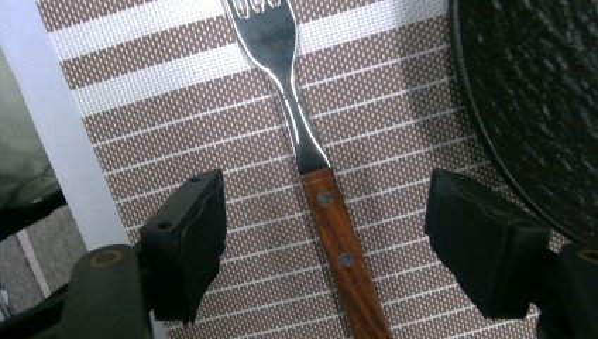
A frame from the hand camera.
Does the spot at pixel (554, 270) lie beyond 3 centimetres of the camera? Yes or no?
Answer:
yes
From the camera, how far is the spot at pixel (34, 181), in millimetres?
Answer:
It's roughly 277 millimetres from the lens.
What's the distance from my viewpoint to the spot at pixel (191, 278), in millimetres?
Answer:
69 millimetres from the camera.
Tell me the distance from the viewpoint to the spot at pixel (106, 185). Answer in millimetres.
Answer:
About 132 millimetres from the camera.
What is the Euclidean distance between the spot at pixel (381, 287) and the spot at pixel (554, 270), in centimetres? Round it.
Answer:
Straight line: 9 centimetres.
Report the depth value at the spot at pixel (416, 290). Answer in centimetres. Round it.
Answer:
14 centimetres from the camera.
